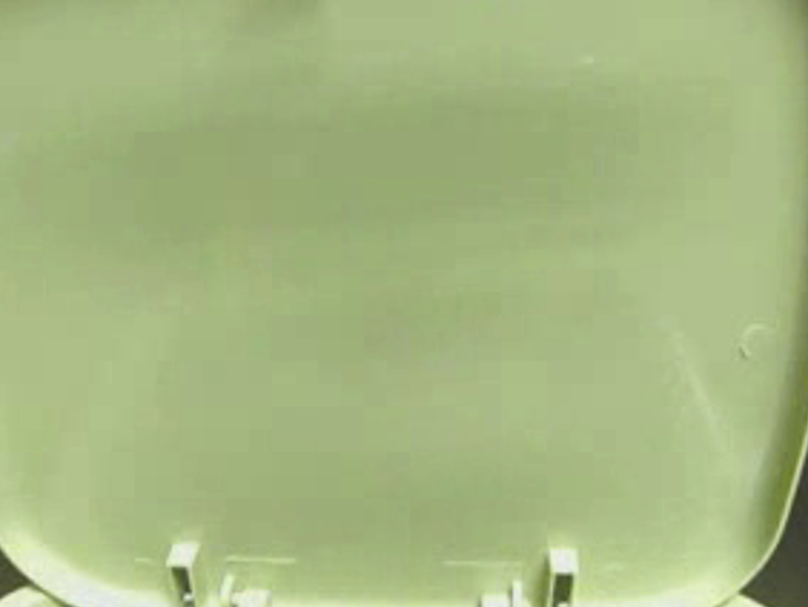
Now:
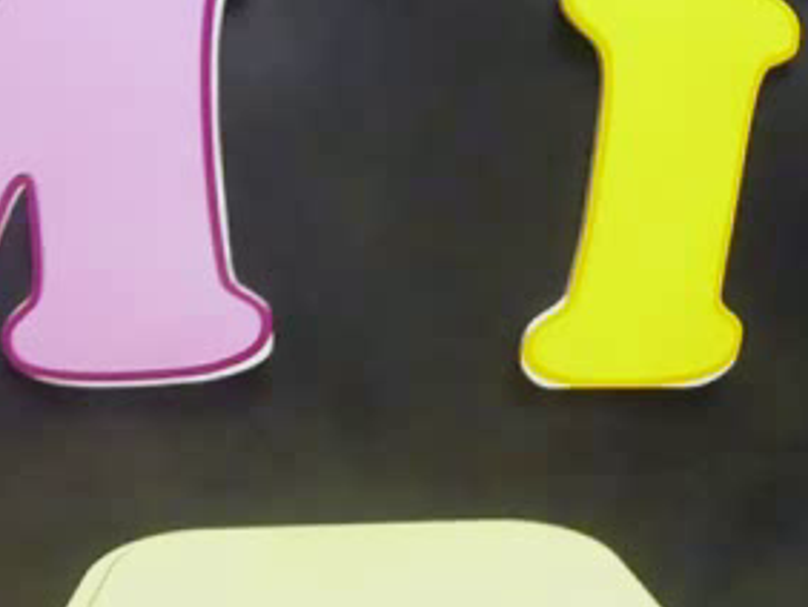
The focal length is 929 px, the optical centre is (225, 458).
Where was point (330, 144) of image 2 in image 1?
out of view
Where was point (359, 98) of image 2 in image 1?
out of view
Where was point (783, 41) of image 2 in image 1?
out of view
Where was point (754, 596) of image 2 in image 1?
out of view
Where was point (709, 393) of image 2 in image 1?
out of view
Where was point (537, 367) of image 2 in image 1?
hidden
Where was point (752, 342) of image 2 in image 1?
out of view
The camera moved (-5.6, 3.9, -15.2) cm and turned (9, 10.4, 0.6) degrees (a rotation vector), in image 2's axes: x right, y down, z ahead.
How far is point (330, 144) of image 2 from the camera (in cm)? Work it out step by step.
Same point in image 1: out of view, so can't triangulate
Depth ≈ 45.9 cm
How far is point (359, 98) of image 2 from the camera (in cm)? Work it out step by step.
Same point in image 1: out of view, so can't triangulate
Depth ≈ 44.8 cm
